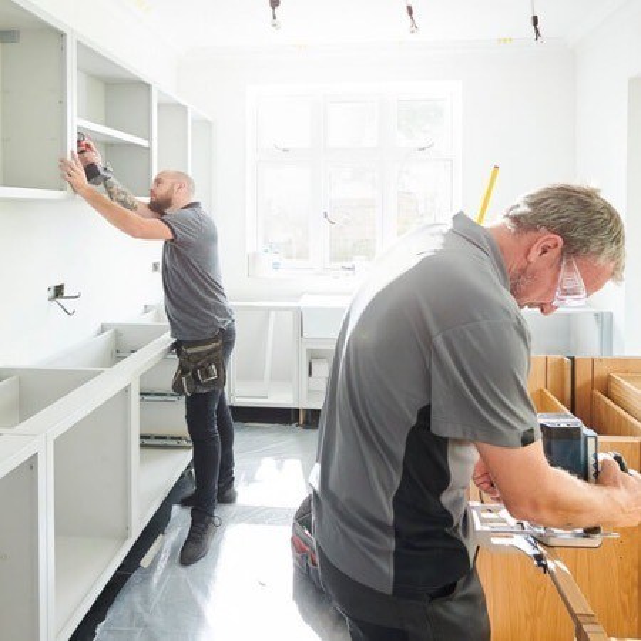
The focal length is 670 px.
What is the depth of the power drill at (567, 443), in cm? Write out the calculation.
Edges: (569, 413), (569, 474)
Physical span ≈ 11.6 cm
Apparent span = 474 - 413 = 61 px
Distance from the camera = focal length * physical span / apparent span = 670 * 11.6 / 61 = 127.4 cm
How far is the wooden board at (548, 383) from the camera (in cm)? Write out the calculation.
Edges: (551, 355), (551, 411)
Physical span ≈ 19.6 cm
Apparent span = 411 - 355 = 56 px
Distance from the camera = focal length * physical span / apparent span = 670 * 19.6 / 56 = 234.5 cm
